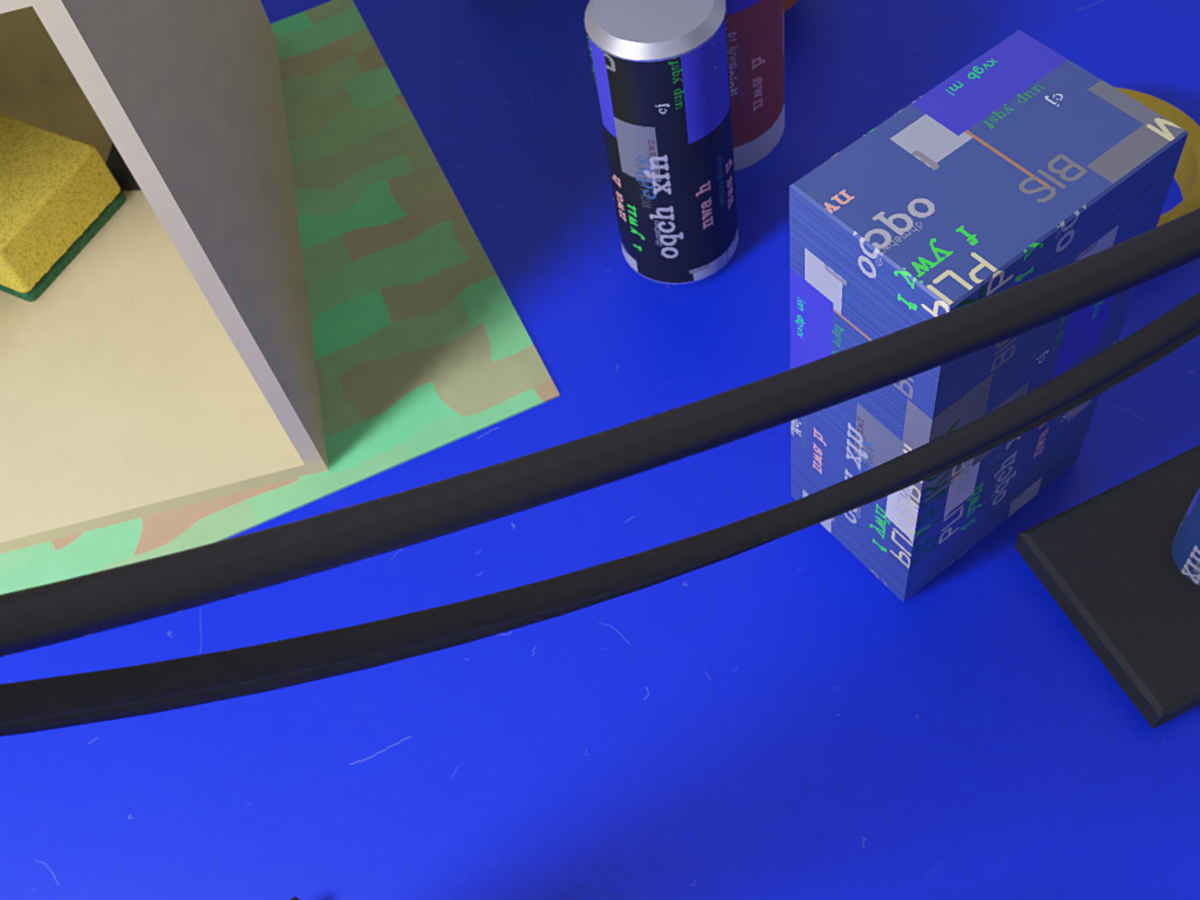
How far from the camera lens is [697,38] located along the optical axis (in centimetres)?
47.0

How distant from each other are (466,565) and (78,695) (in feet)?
0.96

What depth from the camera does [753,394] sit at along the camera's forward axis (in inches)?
9.80

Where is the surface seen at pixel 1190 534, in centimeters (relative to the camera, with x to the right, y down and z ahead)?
(20.3, 2.9, 44.3)

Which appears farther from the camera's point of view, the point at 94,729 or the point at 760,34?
the point at 760,34

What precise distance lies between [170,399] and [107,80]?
0.22 metres

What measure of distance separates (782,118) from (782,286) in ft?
0.32

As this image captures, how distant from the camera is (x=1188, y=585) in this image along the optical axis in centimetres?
45.5

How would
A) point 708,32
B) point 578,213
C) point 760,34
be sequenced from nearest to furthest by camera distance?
point 708,32, point 760,34, point 578,213

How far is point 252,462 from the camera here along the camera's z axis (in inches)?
21.41

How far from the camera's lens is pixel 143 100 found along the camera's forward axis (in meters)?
0.40

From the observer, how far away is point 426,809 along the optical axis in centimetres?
46.2

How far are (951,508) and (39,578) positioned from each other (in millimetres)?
366

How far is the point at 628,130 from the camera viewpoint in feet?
1.65

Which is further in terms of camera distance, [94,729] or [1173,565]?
[94,729]

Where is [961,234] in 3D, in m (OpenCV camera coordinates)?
(0.098, -0.058, 0.350)

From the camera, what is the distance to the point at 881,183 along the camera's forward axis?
1.192 ft

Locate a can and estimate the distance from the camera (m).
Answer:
[667, 132], 0.498 m
